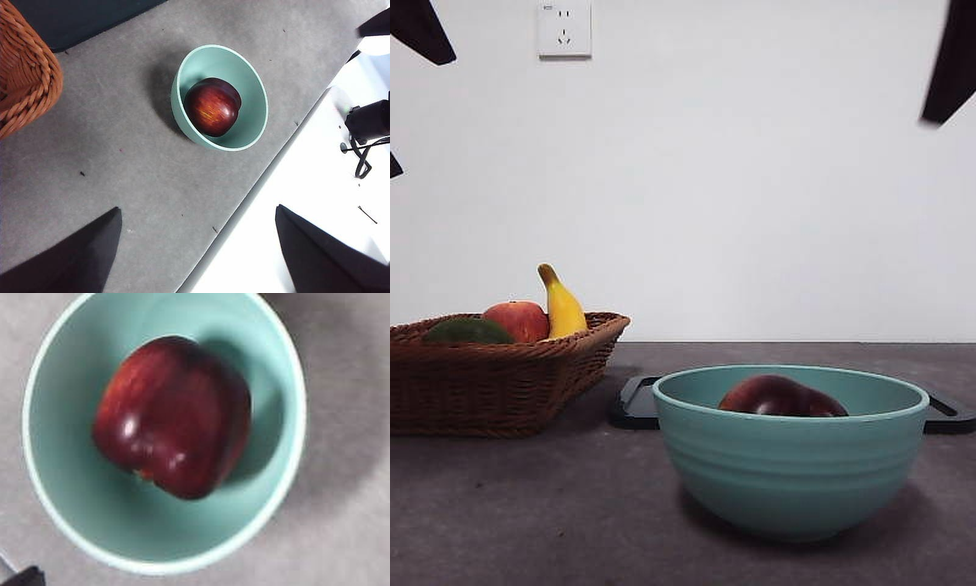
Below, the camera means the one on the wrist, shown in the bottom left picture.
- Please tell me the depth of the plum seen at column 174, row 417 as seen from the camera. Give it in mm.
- 249 mm
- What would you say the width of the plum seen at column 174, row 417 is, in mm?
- 62 mm
